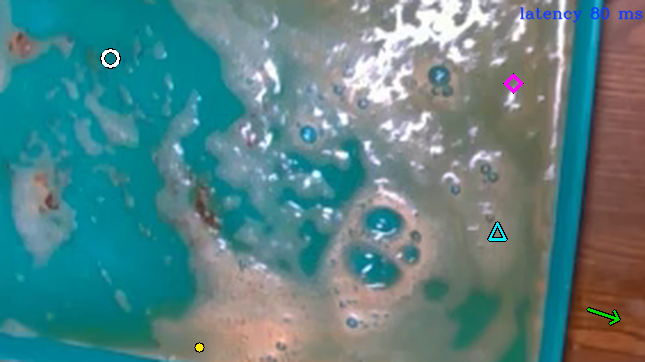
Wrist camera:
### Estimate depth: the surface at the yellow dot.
roughly 17.9 inches

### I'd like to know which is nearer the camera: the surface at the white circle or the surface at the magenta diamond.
the surface at the magenta diamond

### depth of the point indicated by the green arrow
roughly 14.3 inches

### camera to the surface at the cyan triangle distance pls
roughly 14.4 inches

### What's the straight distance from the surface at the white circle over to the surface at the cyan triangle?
roughly 8.7 inches

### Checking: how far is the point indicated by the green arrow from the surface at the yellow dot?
roughly 9.6 inches

